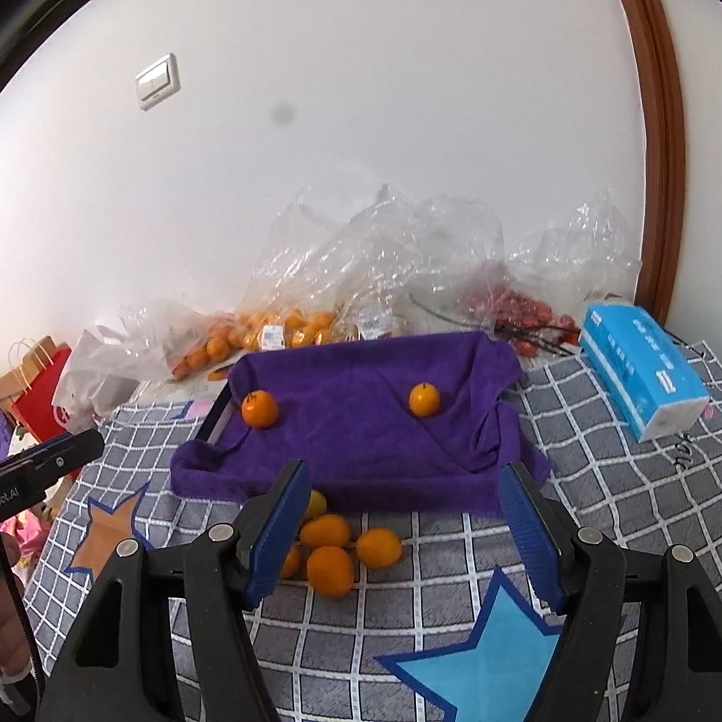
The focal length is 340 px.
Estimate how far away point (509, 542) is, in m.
0.23
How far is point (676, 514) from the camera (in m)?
0.20
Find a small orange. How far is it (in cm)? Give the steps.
Pixel: (260, 410)
Edge pixels: (250, 392), (268, 427)
Apparent span = sqrt((268 - 250)**2 + (427 - 392)**2) = 39 px
Actual span ~ 4.3 cm
Depth = focal length * actual span / apparent span = 340 * 4.3 / 39 = 37.5 cm
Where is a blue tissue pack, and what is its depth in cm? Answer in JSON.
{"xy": [652, 382], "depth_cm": 25.2}
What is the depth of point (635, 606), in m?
0.16
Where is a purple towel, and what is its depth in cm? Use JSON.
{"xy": [374, 457], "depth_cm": 31.8}
